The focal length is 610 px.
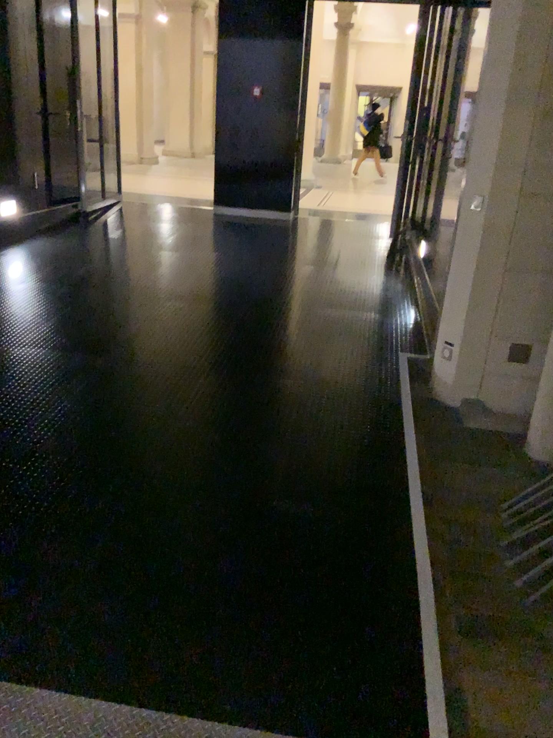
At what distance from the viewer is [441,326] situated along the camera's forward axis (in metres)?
3.72

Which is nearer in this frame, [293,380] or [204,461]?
[204,461]

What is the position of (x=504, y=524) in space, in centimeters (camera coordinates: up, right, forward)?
(-69, 96, 258)

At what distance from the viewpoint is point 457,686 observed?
183 centimetres

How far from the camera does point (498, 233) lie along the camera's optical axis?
336 cm

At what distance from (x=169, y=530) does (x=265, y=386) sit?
1.32 m

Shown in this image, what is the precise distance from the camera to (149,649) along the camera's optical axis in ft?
6.01

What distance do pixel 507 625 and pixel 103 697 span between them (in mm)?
1303

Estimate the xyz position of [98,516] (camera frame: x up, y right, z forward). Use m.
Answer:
(-0.60, -0.69, 2.39)

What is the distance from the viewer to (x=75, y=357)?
3.72m

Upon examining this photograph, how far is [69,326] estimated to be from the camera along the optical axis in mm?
4195

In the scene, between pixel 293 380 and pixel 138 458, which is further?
pixel 293 380

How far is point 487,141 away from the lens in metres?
3.32

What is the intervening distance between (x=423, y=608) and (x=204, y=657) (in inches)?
29.3

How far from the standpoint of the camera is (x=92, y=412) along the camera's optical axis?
3117mm

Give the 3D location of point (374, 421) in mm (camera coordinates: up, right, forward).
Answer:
(-316, 523, 3234)

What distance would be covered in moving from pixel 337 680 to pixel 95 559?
0.93 metres

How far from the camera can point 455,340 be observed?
3.60m

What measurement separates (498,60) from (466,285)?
1.18m

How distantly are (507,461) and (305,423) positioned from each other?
3.44 ft
